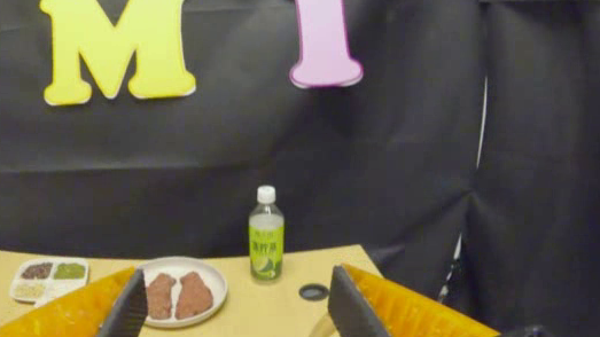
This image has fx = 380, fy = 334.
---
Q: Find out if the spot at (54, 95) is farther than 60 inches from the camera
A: No.
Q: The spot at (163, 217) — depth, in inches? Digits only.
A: 31.7
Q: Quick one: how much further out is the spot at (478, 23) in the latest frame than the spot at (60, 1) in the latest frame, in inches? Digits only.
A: 9.3
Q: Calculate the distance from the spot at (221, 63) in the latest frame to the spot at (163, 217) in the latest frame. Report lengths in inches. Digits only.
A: 16.5
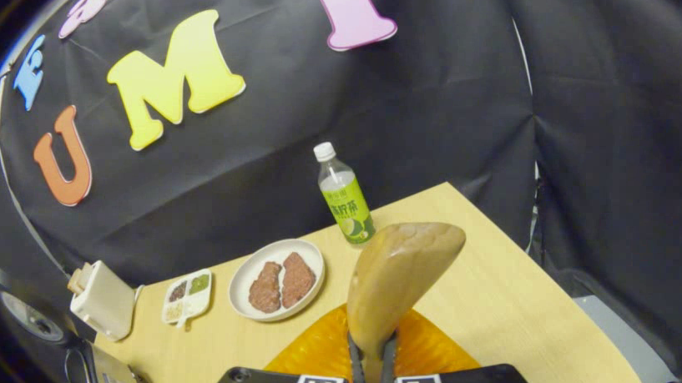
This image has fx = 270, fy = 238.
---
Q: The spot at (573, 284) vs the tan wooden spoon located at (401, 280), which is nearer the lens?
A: tan wooden spoon located at (401, 280)
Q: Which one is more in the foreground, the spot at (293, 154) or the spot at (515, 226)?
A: spot at (293, 154)
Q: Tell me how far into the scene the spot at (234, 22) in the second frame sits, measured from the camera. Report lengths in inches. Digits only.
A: 18.5
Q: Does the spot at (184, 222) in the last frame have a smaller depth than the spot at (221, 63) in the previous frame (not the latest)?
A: Yes.
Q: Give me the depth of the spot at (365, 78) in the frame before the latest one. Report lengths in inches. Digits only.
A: 32.8
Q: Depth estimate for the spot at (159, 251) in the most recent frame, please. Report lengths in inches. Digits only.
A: 25.5
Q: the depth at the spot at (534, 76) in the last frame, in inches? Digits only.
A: 21.1
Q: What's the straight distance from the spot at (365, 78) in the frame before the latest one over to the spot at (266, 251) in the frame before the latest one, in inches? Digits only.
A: 19.5
